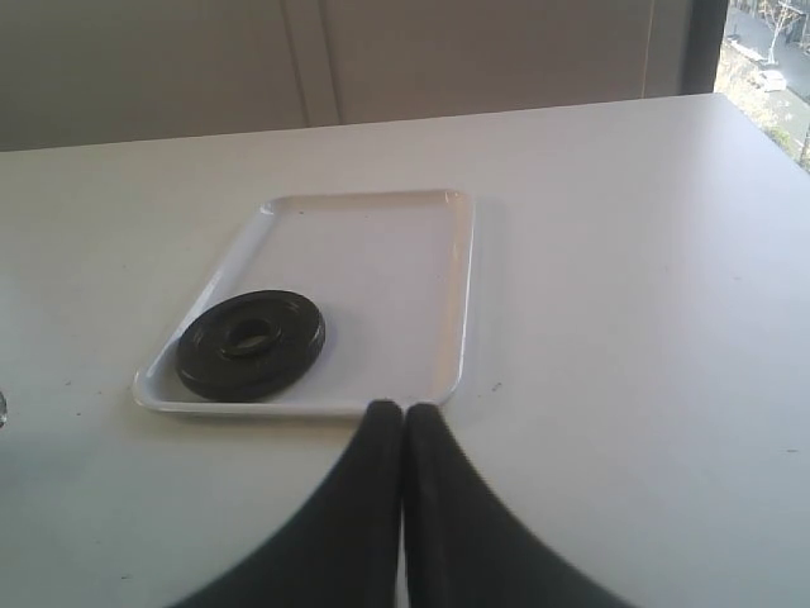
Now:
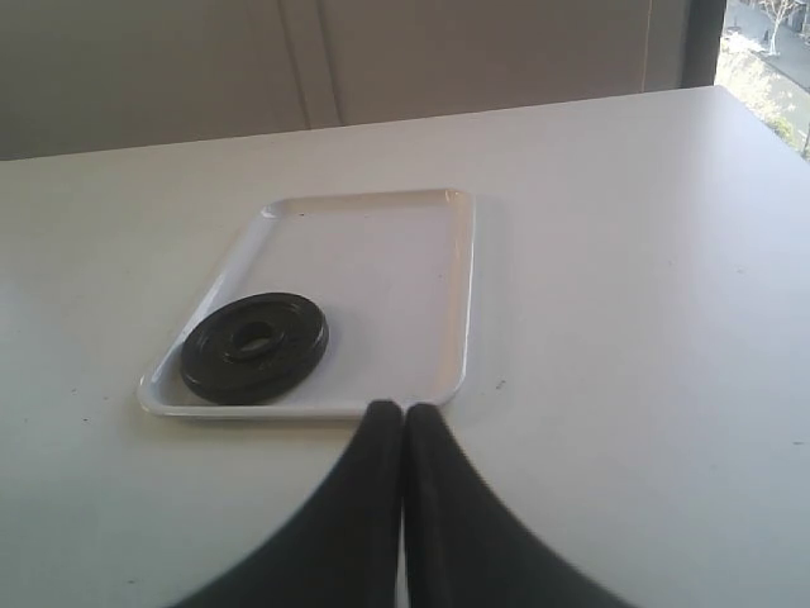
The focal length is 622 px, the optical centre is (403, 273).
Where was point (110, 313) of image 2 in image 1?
[106, 307]
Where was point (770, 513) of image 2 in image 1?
[765, 520]
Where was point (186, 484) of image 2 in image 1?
[180, 480]
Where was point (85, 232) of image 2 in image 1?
[82, 225]
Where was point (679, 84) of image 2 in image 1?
[679, 90]
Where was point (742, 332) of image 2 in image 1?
[739, 339]
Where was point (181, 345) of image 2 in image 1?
[177, 340]
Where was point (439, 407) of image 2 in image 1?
[439, 407]
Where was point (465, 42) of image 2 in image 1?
[466, 44]
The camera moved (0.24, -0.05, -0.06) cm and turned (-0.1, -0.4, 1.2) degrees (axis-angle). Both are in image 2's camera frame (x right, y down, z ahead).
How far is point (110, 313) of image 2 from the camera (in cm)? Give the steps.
Same point in image 1: (106, 307)
Lens distortion: small
With the camera's turn undone = (106, 307) rotated by (0.1, 0.4, -1.2) degrees = (112, 312)
Parallax in x = 112 − 110 = 2 px, too small to triangulate
Depth by eye ≈ 47.5 cm
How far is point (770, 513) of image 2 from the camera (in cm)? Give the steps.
Same point in image 1: (765, 520)
Lens distortion: small
With the camera's turn undone = (765, 520) rotated by (0.1, 0.4, -1.2) degrees = (776, 512)
Parallax in x = 776 − 770 = 6 px, too small to triangulate
Depth by eye ≈ 26.5 cm
